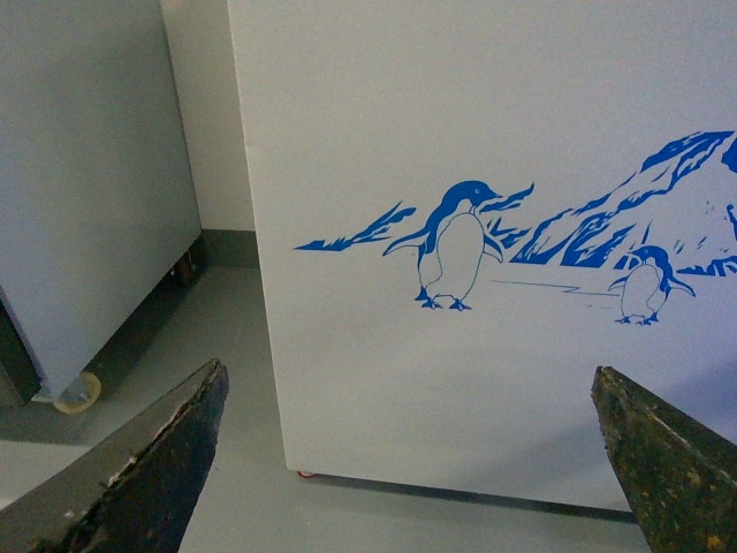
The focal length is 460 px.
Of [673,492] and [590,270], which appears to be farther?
[590,270]

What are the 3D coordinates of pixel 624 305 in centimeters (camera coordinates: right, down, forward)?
(21.7, 1.9, 38.7)

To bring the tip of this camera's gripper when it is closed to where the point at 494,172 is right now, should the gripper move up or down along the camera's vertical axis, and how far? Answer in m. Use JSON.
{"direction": "up", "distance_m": 0.105}

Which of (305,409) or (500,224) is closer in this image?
(500,224)

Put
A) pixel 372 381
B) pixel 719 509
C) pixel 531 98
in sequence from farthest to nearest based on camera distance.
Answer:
pixel 372 381
pixel 531 98
pixel 719 509

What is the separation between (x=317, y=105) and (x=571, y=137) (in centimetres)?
18.6

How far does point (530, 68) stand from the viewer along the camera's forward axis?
0.31 meters

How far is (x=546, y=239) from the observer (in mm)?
366

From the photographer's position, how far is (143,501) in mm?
70

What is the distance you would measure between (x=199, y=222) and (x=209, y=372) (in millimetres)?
1166

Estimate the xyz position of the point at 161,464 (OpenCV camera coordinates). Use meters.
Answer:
(-0.033, 0.029, 0.074)

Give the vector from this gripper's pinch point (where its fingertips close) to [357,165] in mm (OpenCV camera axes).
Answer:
(-17, -113, 257)

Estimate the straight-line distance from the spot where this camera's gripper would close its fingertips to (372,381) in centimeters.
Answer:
38.2

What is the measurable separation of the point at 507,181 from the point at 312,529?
0.48 m

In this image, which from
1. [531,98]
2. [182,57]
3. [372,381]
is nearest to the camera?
[531,98]

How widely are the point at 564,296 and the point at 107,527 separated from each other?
386mm

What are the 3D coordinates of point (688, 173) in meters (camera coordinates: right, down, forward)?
(0.231, -0.079, 0.329)

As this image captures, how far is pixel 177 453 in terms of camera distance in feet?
0.26

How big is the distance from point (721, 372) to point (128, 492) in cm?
49.1

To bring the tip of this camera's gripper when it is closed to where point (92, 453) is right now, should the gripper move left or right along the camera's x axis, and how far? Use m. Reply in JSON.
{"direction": "left", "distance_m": 0.051}

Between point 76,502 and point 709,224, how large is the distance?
0.42 metres

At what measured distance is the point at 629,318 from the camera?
39.2 centimetres

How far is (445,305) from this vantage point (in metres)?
0.41

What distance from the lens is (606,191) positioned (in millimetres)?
343

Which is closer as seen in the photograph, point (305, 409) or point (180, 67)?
point (305, 409)

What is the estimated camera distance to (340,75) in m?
0.33

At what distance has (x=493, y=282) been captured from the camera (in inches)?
15.44
